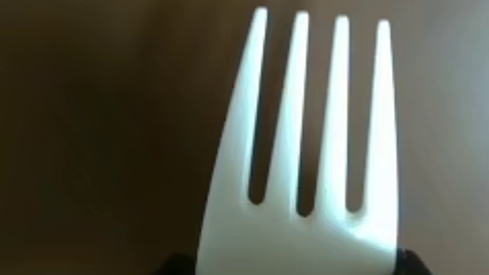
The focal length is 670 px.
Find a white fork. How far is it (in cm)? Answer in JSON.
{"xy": [294, 271], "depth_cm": 8.9}
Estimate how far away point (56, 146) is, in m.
0.108
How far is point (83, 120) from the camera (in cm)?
10.7
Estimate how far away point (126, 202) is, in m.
0.110
